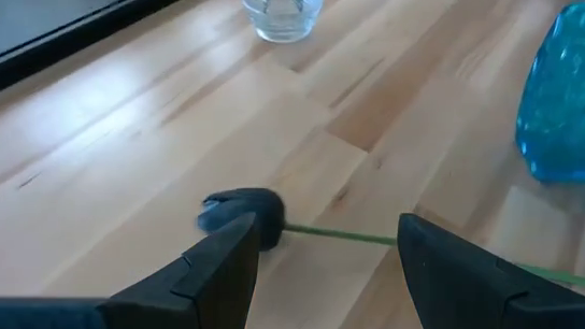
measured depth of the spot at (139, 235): 19.9 centimeters
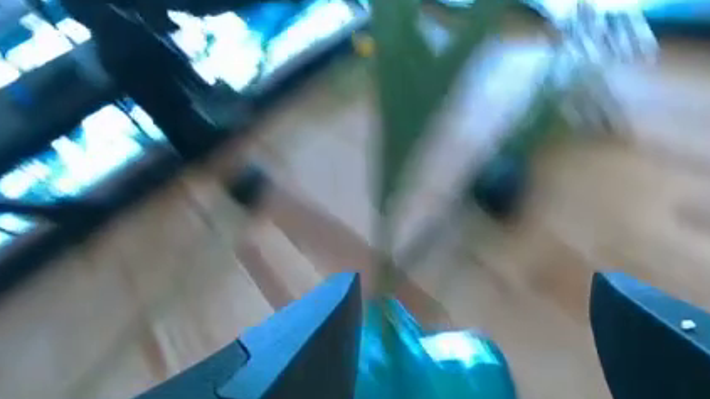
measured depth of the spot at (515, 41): 59.5 centimeters
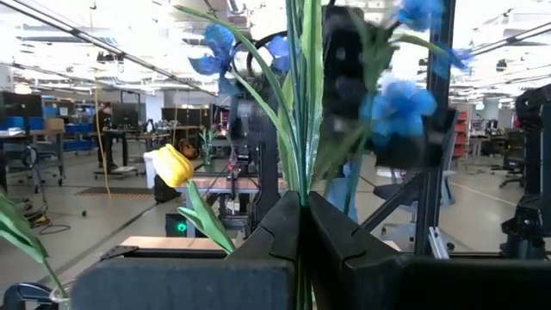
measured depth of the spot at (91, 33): 426.1 centimeters
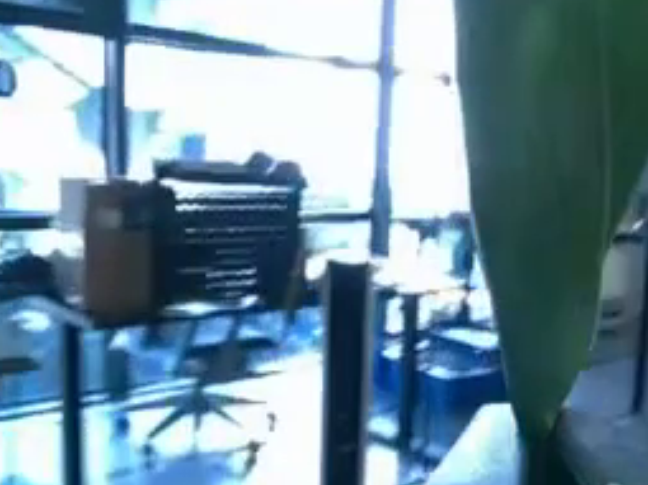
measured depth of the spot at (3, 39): 373.8 centimeters
